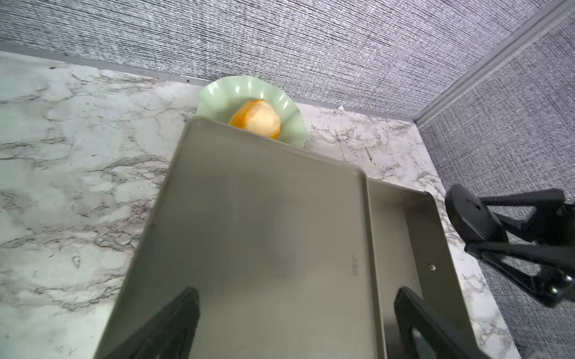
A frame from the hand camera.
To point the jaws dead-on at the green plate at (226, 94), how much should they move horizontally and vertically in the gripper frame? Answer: 13.6 cm left, 5.3 cm up.
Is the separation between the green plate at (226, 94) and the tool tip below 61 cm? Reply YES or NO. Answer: YES.
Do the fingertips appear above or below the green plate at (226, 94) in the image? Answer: Below.
